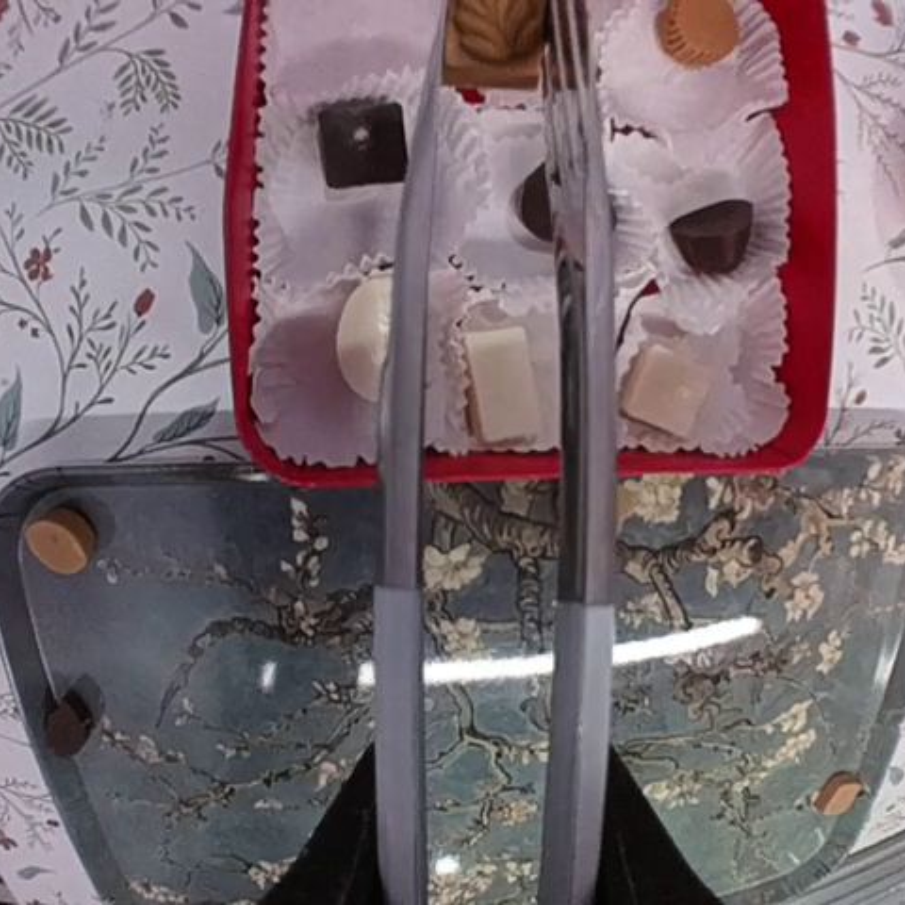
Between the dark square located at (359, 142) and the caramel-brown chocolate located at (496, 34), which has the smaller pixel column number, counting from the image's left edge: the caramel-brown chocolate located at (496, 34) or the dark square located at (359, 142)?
the dark square
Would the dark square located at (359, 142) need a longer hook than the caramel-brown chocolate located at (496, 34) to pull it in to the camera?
yes
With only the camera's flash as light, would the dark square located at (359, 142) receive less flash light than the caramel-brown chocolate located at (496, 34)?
yes
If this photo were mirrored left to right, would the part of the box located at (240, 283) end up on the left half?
no
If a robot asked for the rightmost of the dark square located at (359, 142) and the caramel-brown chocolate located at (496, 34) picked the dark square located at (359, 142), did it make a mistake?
yes
